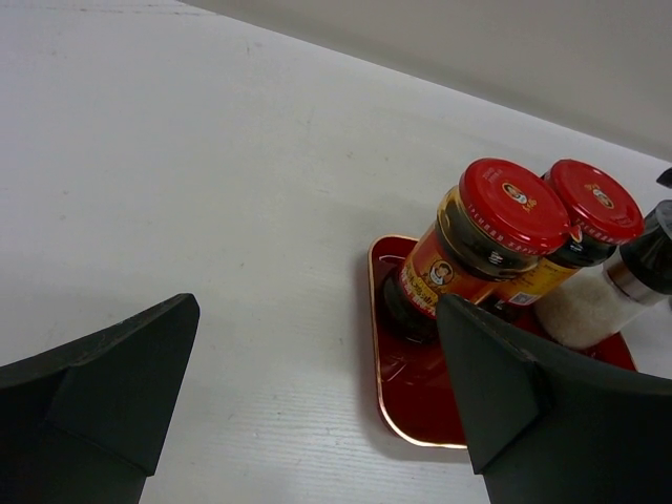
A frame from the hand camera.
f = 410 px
> Looking at this frame, how far are the fingertips from the glossy red tray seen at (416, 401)? (in inches) Leave out the unit.
6.6
